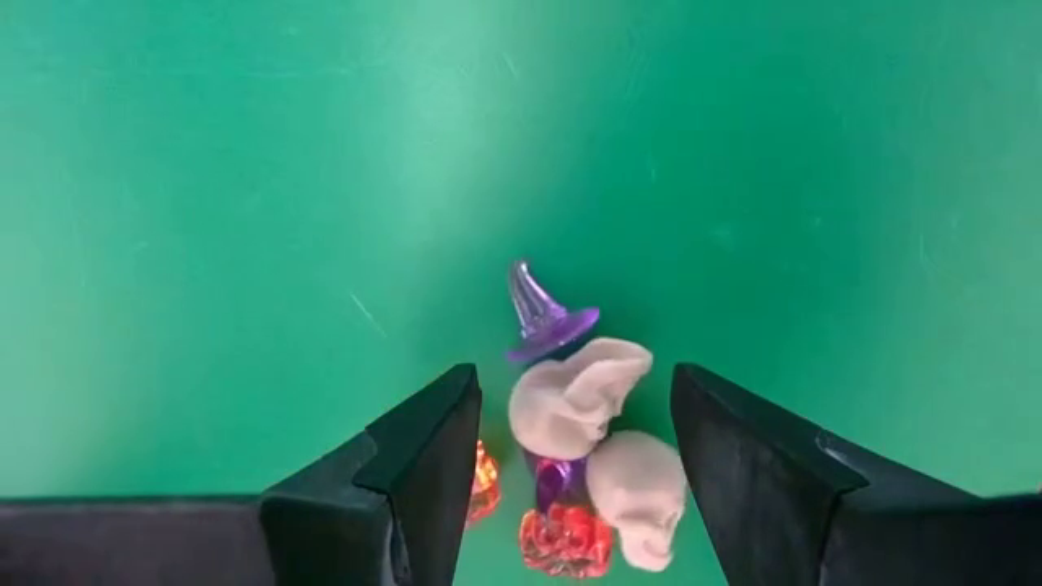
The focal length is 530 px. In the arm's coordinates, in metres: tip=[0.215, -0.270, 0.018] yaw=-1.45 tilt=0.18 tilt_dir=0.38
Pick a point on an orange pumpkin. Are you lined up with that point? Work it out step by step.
Orange pumpkin: pixel (560, 539)
Going straight down, the gripper lands at: (574, 389)
Gap right in the image ~ -0.003 m
Gap up in the image ~ -0.031 m
Image right, in the arm's axes = (cos(yaw), sin(yaw)) = (cos(-1.45), sin(-1.45)) = (0.121, -0.993)
Image up, in the arm's axes = (-sin(yaw), cos(yaw)) = (0.993, 0.121)
Move = gap right * image right + gap up * image up = -0.003 * (0.121, -0.993) + (-0.031) * (0.993, 0.121) = (-0.031, -0.001) m
New position = tip + move = (0.215, -0.270) + (-0.031, -0.001) = (0.184, -0.271) m
Distance to move = sqrt((-0.031)**2 + (-0.001)**2) = 0.031 m
Lined up (within 0.02 m)? 0.031 >= 0.02, so no
